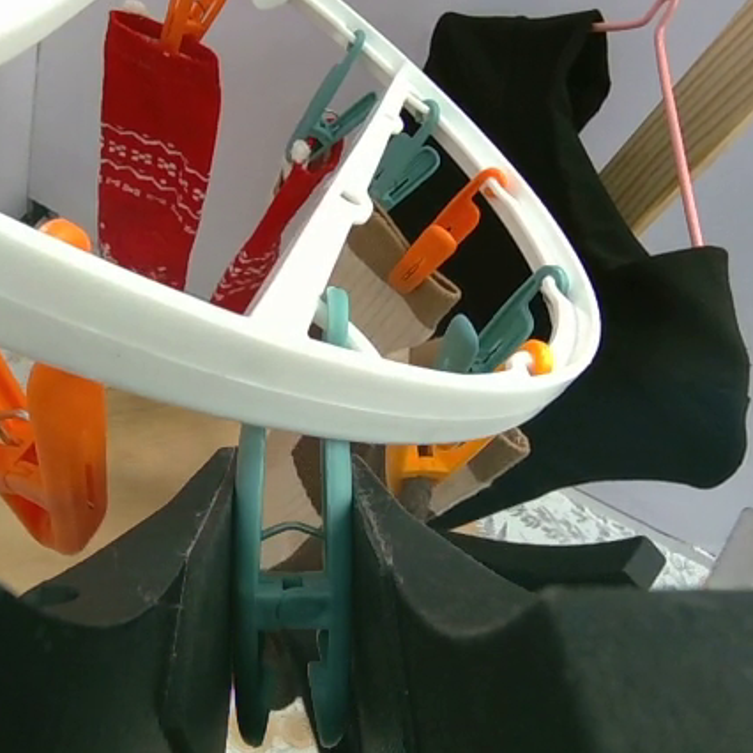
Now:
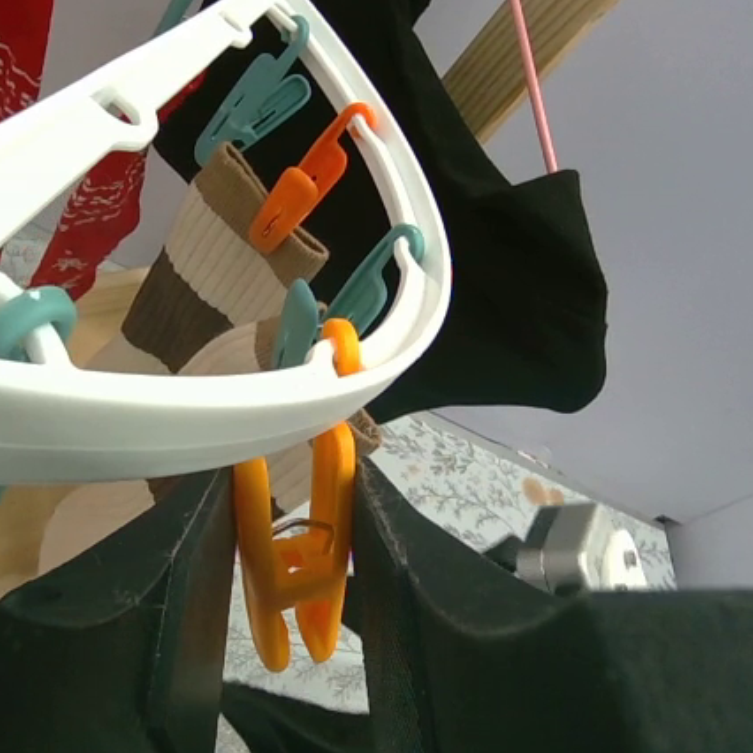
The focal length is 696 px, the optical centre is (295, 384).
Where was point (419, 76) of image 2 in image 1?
[575, 168]
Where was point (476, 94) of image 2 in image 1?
[631, 190]
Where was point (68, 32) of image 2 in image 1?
[257, 143]
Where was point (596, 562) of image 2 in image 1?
hidden
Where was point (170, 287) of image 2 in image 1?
hidden
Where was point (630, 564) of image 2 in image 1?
out of view
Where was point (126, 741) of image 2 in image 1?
on the gripper
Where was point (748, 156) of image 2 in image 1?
out of view
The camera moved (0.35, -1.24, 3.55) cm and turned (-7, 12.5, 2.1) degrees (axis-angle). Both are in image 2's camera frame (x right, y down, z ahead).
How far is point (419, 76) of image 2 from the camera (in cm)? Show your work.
Same point in image 1: (575, 168)
Lens distortion: small
Without the rotation = (575, 168) rotated by (7, -12.5, -2.1) degrees = (410, 79)
Disparity in x = 410 - 419 = -9 px, too small to triangulate
Estimated depth ≈ 32.3 cm
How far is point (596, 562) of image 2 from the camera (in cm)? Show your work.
Same point in image 1: hidden, so can't triangulate
Estimated depth ≈ 23.8 cm
